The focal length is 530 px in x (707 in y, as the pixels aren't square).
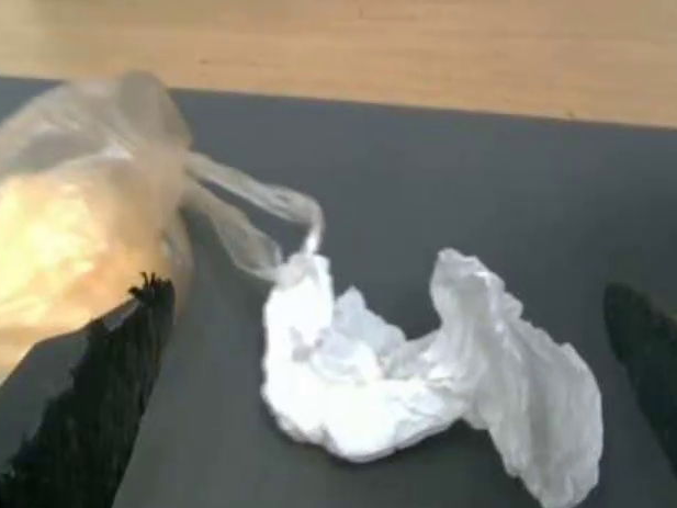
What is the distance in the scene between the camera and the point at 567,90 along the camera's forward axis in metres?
0.328

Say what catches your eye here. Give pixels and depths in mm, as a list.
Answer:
- crumpled white tissue (419, 374): 171 mm
- lump bag (57, 233): 174 mm

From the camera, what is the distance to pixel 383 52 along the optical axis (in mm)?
372

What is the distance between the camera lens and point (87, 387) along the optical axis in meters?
0.090

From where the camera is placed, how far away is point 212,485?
0.561 ft

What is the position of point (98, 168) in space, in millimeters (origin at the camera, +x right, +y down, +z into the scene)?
(-82, -22, 187)

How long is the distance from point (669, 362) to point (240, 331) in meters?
0.150

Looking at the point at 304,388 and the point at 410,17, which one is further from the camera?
the point at 410,17

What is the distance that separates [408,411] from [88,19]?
38.5 cm

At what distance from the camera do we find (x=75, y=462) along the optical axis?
8.5 centimetres

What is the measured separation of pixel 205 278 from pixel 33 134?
0.247 feet

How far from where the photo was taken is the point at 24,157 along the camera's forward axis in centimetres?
18.8

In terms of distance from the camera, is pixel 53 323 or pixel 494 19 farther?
pixel 494 19

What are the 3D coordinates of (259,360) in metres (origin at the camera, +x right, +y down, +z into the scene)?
(-0.030, 0.030, 0.201)

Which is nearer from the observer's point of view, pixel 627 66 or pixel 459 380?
pixel 459 380

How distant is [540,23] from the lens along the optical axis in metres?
0.386

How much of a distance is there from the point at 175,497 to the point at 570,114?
0.871 ft

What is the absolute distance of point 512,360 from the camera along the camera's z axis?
0.514 feet
